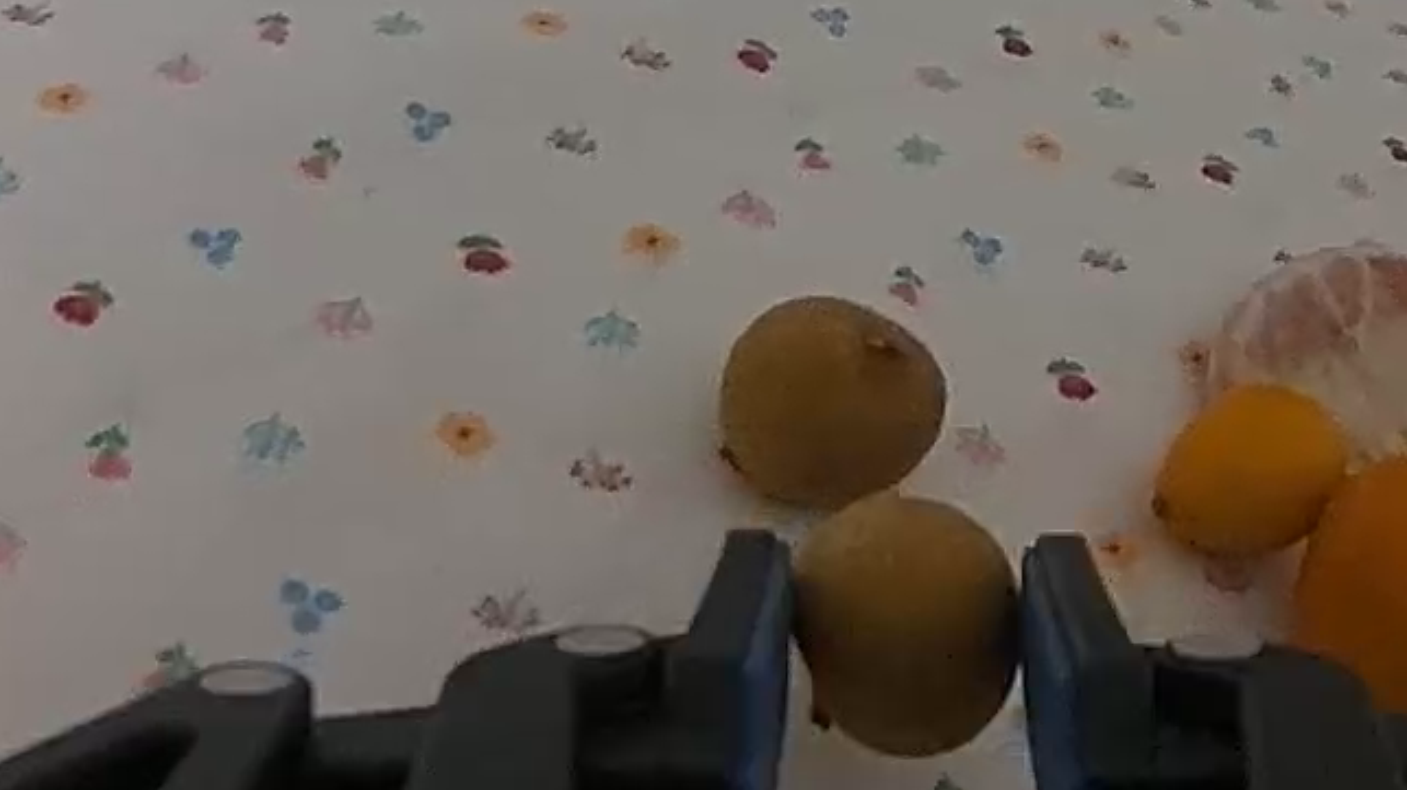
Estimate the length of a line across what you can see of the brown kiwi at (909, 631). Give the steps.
Physical size: about 2.5 cm
Opposite edges: (899, 491), (918, 757)
Size in the image = sqrt((918 - 899)^2 + (757 - 491)^2) = 267 px
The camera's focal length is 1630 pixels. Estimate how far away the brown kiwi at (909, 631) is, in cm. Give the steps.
Depth = focal length * physical size / size in the image = 1630 * 2.5 / 267 = 15.3 cm
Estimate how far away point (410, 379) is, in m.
0.198
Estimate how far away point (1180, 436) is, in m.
0.225
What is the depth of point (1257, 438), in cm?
21.8
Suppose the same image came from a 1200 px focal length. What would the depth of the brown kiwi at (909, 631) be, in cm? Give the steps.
Depth = focal length * physical size / size in the image = 1200 * 2.5 / 267 = 11.2 cm
